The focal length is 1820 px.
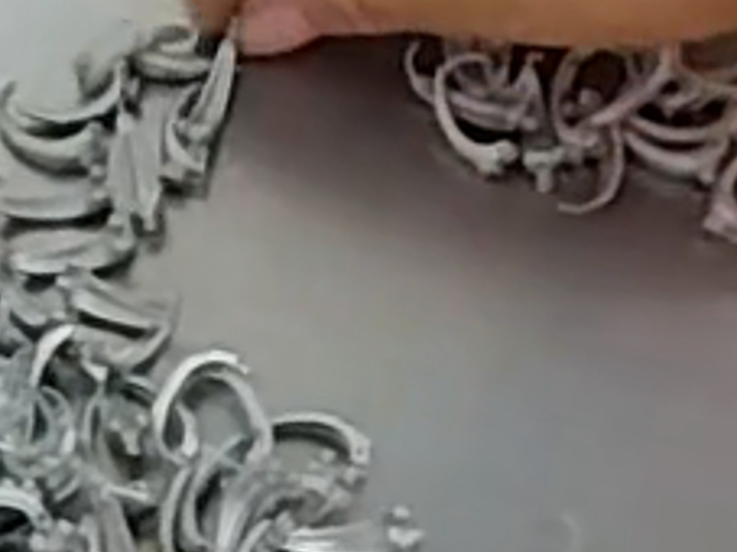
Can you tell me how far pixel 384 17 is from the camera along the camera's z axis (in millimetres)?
295

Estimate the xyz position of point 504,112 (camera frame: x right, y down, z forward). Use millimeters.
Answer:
(23, -28, 310)

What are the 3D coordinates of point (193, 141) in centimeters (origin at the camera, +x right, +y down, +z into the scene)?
(-2.9, -2.2, 30.1)

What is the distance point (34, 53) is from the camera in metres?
0.312

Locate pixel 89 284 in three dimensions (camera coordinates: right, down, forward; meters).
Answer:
(-0.045, 0.001, 0.289)

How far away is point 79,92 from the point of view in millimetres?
308

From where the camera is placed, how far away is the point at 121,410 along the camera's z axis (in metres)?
0.282

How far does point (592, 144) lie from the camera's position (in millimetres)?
305

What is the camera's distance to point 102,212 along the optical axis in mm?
298

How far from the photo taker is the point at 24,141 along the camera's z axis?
30.4 centimetres

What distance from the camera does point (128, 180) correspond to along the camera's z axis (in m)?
0.298

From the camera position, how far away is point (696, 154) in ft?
1.001
